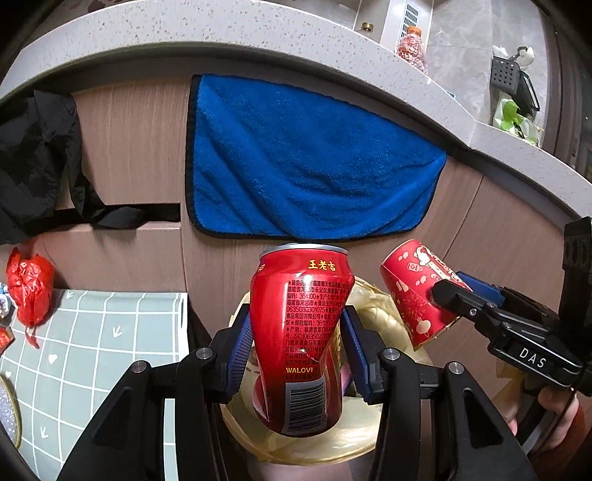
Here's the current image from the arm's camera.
Q: Say the depth of pixel column 443, row 218. Measure in centimeters. Round it. Format: JSON
A: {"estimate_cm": 35}
Q: Which one is less deep in the scene, pixel column 336, row 204 or pixel column 366, row 132? Format: JSON
A: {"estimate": "pixel column 366, row 132"}
Q: Pixel column 162, row 82 further away than pixel column 364, row 93? Format: JSON
A: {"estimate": false}
Q: Please tell me the depth of pixel column 305, row 111 as seen from the camera. Measure in centimeters. Round it. Format: JSON
A: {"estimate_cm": 19}
